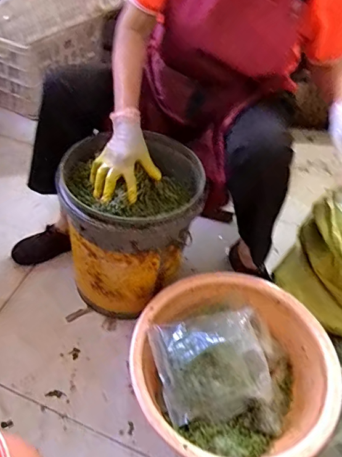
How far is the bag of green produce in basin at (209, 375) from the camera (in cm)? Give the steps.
Edge pixels: (159, 379), (265, 353)
True span ≈ 21.5 cm
Apparent span = √((265 - 159)² + (379 - 353)²) = 109 px
Focal length ≈ 410 px
Distance = focal length × true span / apparent span = 410 × 21.5 / 109 = 80.9 cm
